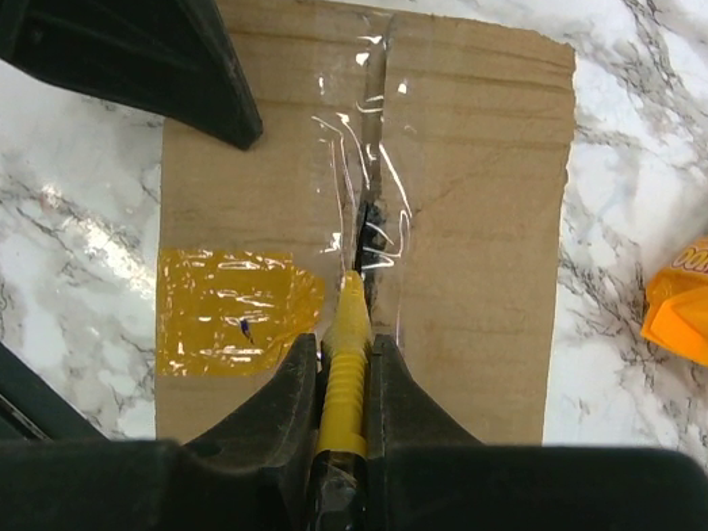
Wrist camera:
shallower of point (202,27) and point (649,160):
Point (202,27).
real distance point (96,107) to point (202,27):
25.7 centimetres.
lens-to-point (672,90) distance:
39.0 centimetres.
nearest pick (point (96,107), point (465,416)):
Point (465,416).
